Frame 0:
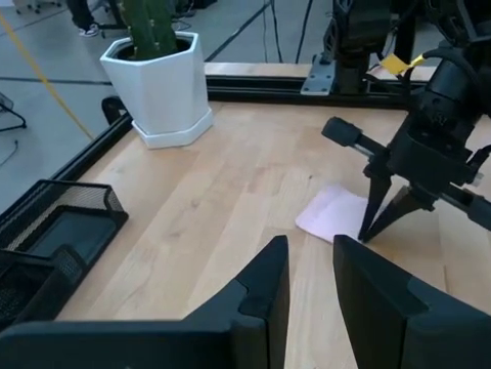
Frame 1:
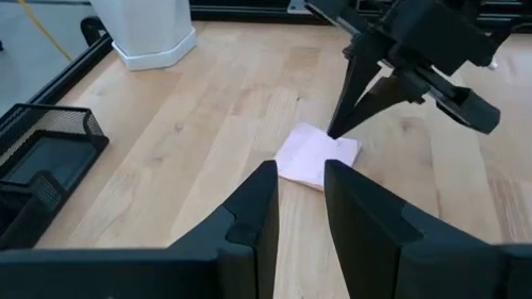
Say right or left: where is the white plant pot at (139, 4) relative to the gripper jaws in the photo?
left

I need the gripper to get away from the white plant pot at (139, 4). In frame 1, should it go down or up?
down

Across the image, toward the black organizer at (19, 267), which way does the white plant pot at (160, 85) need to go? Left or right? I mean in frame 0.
left

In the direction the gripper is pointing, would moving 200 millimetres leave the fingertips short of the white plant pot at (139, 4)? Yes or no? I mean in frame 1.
yes

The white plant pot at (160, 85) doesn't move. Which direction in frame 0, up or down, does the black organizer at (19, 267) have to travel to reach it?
up

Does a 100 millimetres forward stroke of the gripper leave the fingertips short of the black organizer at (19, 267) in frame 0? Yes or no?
yes

